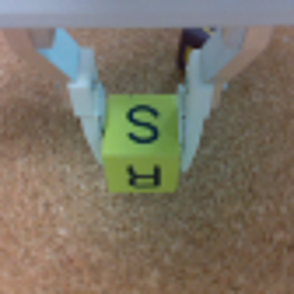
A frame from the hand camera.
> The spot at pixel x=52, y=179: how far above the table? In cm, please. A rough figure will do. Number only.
0
